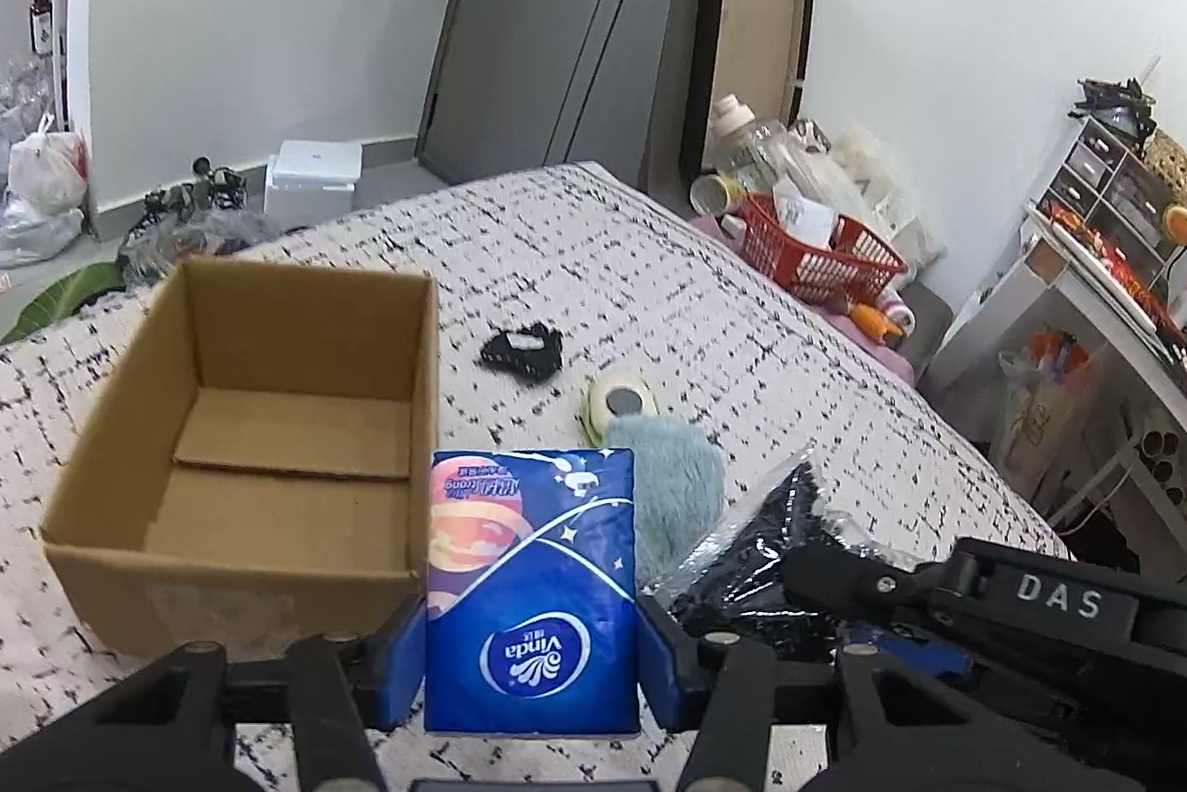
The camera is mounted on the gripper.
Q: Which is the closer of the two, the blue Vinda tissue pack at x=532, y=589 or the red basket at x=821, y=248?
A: The blue Vinda tissue pack.
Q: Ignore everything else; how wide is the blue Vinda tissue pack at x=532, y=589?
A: 4 centimeters.
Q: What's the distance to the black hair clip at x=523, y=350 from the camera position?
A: 45 centimeters.
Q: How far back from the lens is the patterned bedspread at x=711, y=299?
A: 58 centimeters.
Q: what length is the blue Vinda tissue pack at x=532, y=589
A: 6 centimeters.
